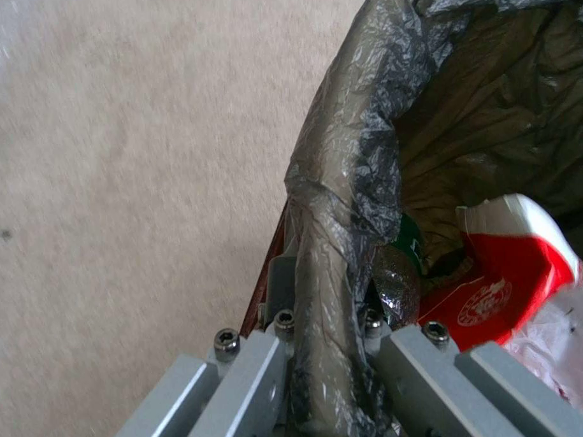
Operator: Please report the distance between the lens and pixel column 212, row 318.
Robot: around 39.0cm
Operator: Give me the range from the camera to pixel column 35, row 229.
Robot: around 38.5cm
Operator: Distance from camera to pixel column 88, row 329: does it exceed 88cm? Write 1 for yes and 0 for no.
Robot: 0
